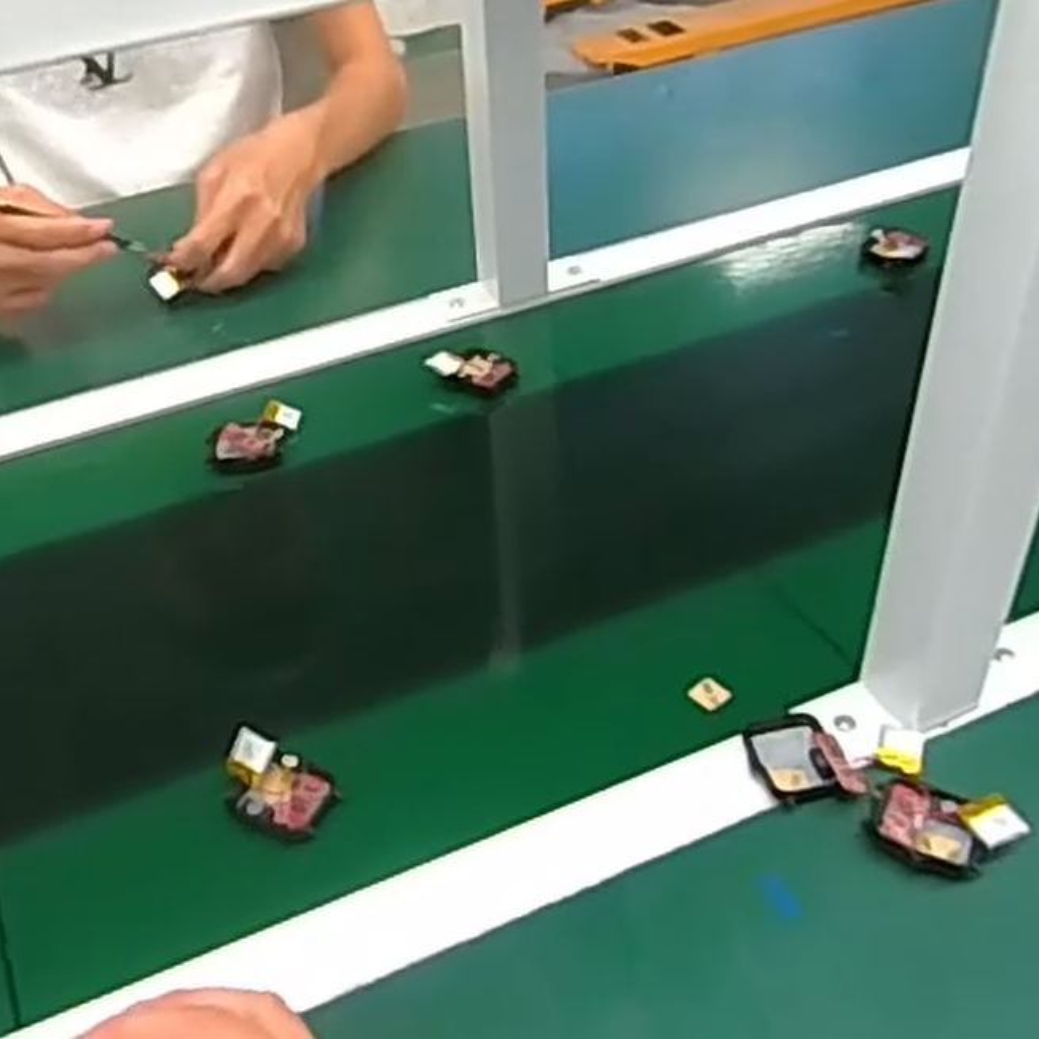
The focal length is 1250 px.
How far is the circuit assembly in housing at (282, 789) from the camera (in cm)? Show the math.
Endpoints: (230, 741), (334, 806)
Real size ~ 5.6 cm
Size in the image = sqrt((334 - 230)**2 + (806 - 741)**2) = 123 px
Depth = focal length * real size / size in the image = 1250 * 5.6 / 123 = 56.9 cm
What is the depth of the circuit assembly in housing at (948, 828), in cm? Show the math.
Endpoints: (871, 803), (1031, 834)
Real size ~ 6.9 cm
Size in the image = sqrt((1031 - 871)**2 + (834 - 803)**2) = 163 px
Depth = focal length * real size / size in the image = 1250 * 6.9 / 163 = 52.9 cm
